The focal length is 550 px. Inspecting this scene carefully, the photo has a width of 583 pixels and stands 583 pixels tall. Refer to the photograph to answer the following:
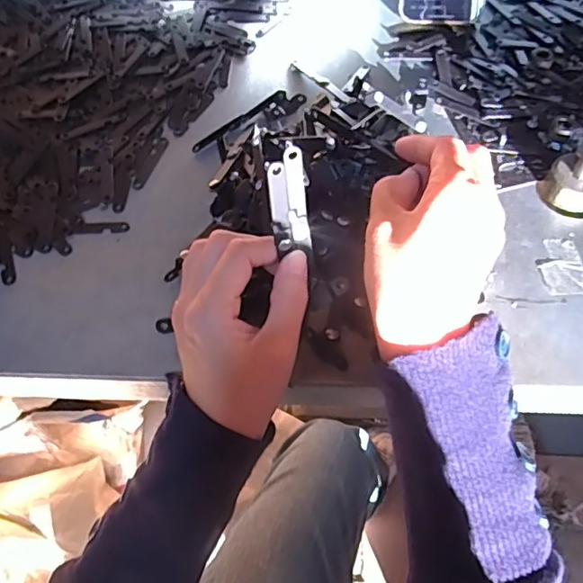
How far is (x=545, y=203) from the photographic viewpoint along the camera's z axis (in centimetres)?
39.1

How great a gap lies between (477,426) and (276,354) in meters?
0.101

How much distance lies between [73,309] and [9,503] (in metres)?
0.742

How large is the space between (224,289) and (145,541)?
0.154 meters

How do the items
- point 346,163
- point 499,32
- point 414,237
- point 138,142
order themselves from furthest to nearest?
point 499,32
point 138,142
point 346,163
point 414,237

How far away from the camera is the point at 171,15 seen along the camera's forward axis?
50.3 cm

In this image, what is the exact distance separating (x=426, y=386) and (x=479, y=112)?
0.270 metres

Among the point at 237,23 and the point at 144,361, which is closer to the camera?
the point at 144,361

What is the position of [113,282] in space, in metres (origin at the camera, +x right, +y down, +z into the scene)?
(-0.116, -0.006, 0.359)

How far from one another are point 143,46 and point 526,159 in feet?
1.089

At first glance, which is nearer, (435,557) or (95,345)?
(435,557)

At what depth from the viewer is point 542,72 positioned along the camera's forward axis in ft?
1.470

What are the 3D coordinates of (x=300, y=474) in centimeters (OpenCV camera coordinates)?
(0.9, 19.5, 58.8)

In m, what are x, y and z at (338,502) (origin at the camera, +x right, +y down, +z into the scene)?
(0.049, 0.219, 0.572)

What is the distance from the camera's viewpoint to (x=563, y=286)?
0.351 meters

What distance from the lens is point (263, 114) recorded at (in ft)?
1.420

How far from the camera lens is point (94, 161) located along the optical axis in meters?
0.413

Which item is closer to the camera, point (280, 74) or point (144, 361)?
point (144, 361)

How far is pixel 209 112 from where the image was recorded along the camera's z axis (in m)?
0.441

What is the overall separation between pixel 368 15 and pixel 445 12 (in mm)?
73

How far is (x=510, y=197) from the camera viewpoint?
39.2 cm

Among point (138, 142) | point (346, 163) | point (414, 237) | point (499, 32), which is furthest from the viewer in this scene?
point (499, 32)

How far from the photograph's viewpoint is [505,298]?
1.139 feet
